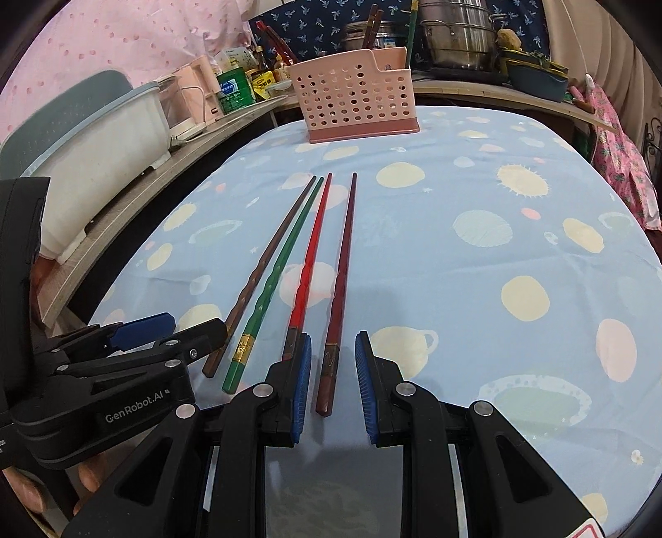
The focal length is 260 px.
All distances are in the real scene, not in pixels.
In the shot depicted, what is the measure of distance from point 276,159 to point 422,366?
364 mm

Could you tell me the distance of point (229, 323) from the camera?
0.168 m

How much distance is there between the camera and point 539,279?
0.129 meters

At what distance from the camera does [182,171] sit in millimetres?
378

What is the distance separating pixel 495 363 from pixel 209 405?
0.543 feet

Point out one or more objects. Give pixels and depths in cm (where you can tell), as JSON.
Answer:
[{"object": "blue basin", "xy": [538, 78]}, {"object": "dark red chopstick", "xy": [340, 270], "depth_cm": 17.7}, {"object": "green chopstick", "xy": [274, 280], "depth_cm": 18.5}, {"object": "pink perforated utensil holder", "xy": [351, 97], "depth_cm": 31.3}]

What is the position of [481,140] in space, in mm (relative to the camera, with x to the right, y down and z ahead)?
(207, -191, 275)

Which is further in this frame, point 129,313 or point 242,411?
point 129,313

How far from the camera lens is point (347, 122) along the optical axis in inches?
13.66

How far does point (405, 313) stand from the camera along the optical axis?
14.4cm

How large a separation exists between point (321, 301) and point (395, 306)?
4.7 cm

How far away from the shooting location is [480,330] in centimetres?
12.3

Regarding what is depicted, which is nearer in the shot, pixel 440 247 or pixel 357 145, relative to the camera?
pixel 440 247

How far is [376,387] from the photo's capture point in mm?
81

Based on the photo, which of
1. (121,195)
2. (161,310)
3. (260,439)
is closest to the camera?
(260,439)

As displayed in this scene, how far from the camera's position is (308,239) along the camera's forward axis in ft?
0.688

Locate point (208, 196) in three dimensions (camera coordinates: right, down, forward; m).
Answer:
(-0.189, -0.125, 0.345)

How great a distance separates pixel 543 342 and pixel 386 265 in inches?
4.52
